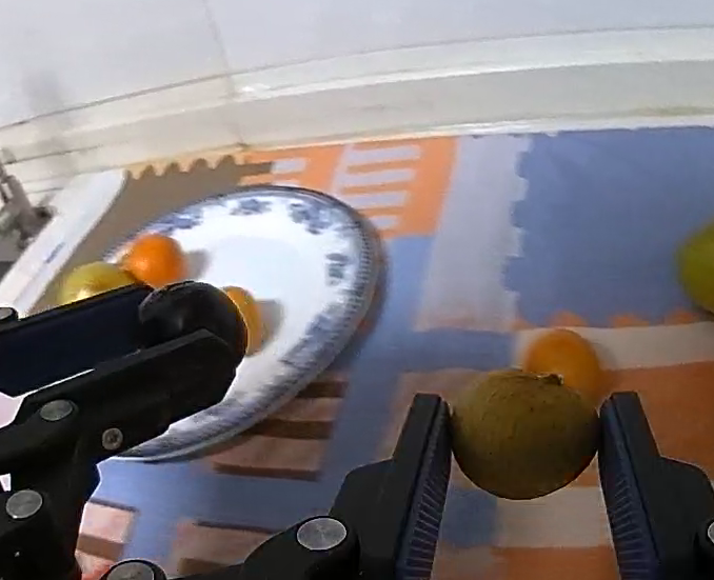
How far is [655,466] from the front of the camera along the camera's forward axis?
0.09 meters

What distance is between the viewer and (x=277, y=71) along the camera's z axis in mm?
492

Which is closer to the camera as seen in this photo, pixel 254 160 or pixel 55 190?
pixel 254 160

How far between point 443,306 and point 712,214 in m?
0.16

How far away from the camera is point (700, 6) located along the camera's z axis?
36.4 centimetres

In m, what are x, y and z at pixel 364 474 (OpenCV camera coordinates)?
(0.000, 0.029, 0.100)

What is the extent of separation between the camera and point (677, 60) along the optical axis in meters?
0.38

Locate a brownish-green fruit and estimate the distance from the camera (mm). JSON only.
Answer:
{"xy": [524, 433], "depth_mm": 109}

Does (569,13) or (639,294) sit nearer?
(639,294)

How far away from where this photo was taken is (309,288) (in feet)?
1.17

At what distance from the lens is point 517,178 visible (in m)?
0.39

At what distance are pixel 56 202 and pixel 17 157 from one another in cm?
11.1

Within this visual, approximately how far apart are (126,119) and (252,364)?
0.33 m

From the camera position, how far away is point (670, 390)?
24.6 cm

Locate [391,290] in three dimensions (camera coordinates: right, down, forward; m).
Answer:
(0.018, 0.000, 0.344)

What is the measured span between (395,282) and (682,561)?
281 mm

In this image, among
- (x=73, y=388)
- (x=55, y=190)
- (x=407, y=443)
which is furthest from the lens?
(x=55, y=190)

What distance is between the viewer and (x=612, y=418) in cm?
10.5
